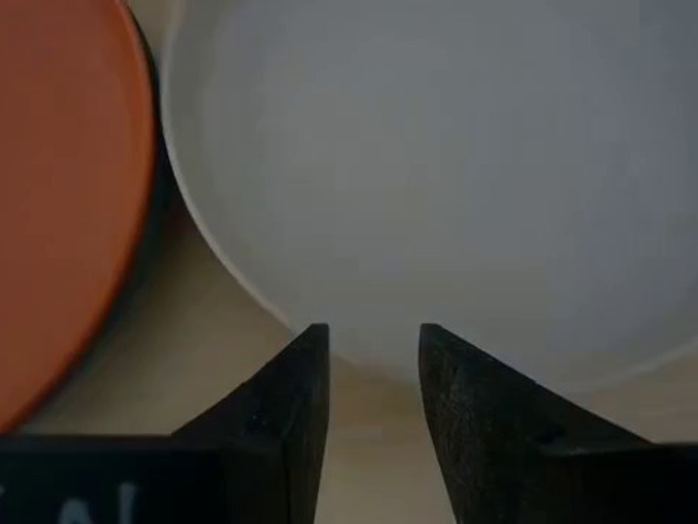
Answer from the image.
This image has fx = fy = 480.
From the wrist camera's point of view, how high or low is the orange plate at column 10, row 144 relative to the gripper's aim? -> 40 mm up.
Along the gripper's pointing direction, would the orange plate lie beyond a 33 mm advance? -> Yep.
In this picture, the orange plate is left of the gripper or right? -> Left.
